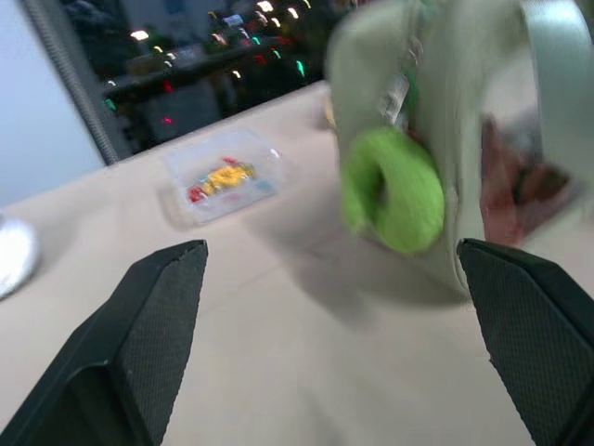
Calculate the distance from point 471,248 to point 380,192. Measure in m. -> Around 0.105 metres
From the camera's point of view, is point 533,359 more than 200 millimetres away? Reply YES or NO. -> NO
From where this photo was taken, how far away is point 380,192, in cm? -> Around 20.0 centimetres
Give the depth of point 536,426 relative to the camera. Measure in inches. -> Around 2.7 inches
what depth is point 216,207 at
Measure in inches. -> Around 14.5 inches
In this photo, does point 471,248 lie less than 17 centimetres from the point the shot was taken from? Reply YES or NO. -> YES
